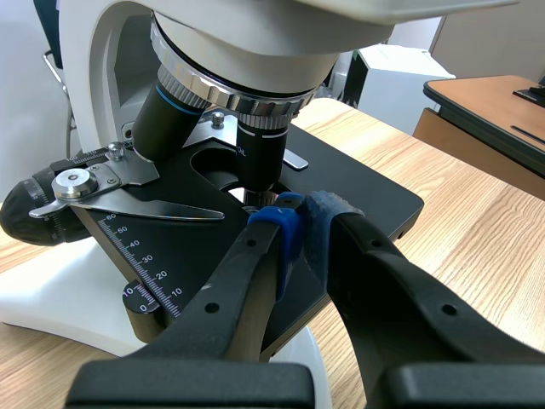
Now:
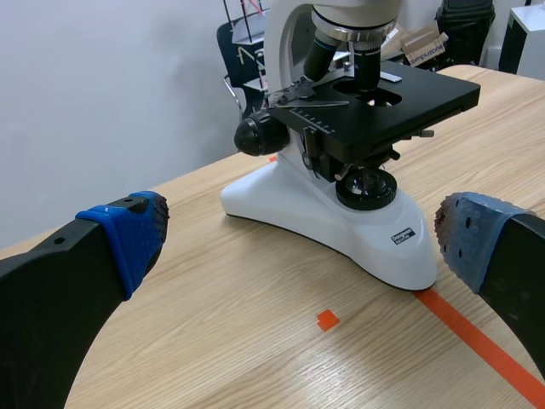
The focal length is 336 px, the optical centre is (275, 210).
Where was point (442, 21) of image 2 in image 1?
hidden
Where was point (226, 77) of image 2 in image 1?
[48, 53]
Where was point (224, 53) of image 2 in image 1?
[44, 21]
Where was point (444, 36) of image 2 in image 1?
hidden
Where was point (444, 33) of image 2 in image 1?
hidden
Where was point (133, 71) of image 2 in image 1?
out of view
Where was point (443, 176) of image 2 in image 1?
hidden
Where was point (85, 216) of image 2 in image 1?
on the gripper
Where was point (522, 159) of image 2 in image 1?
hidden
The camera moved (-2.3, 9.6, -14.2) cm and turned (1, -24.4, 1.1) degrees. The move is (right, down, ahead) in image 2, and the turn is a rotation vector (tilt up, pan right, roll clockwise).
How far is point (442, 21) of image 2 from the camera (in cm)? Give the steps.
Same point in image 1: hidden, so can't triangulate
Estimated depth ≈ 202.9 cm
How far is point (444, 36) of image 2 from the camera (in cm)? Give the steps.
Same point in image 1: hidden, so can't triangulate
Estimated depth ≈ 202.6 cm
